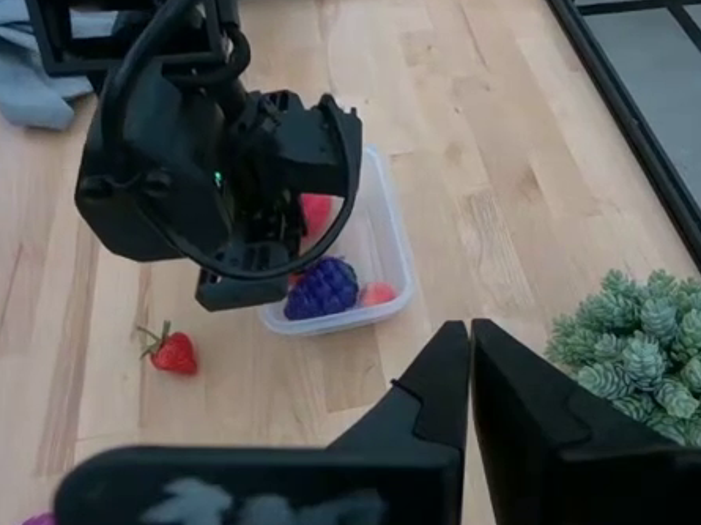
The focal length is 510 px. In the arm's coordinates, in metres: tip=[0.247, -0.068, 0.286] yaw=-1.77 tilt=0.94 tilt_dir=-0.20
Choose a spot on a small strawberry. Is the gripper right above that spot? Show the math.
Small strawberry: at (170, 350)
Where the gripper would land: (428, 511)
Offset right in the picture ≈ -0.198 m
Offset up in the picture ≈ 0.105 m
Picture right, in the arm's axes = (cos(yaw), sin(yaw)) = (cos(-1.77), sin(-1.77)) = (-0.198, -0.980)
Picture up, in the arm's axes = (-sin(yaw), cos(yaw)) = (0.980, -0.198)
Move = offset right × picture right + offset up × picture up = -0.198 × (-0.198, -0.980) + 0.105 × (0.980, -0.198) = (0.142, 0.173) m
Target = tip + move = (0.247, -0.068) + (0.142, 0.173) = (0.389, 0.105) m
Distance to move = √(0.142² + 0.173²) = 0.224 m
Lined up (within 0.02 m)? 0.224 ≥ 0.02, so no
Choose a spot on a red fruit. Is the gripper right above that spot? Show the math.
Red fruit: at (377, 292)
Where the gripper would land: (428, 511)
Offset right in the picture ≈ -0.041 m
Offset up in the picture ≈ 0.156 m
Picture right, in the arm's axes = (cos(yaw), sin(yaw)) = (cos(-1.77), sin(-1.77)) = (-0.198, -0.980)
Picture up, in the arm's axes = (-sin(yaw), cos(yaw)) = (0.980, -0.198)
Move = offset right × picture right + offset up × picture up = -0.041 × (-0.198, -0.980) + 0.156 × (0.980, -0.198) = (0.161, 0.009) m
Target = tip + move = (0.247, -0.068) + (0.161, 0.009) = (0.408, -0.059) m
Distance to move = √(0.161² + 0.009²) = 0.161 m
Lined up (within 0.02 m)? 0.161 ≥ 0.02, so no
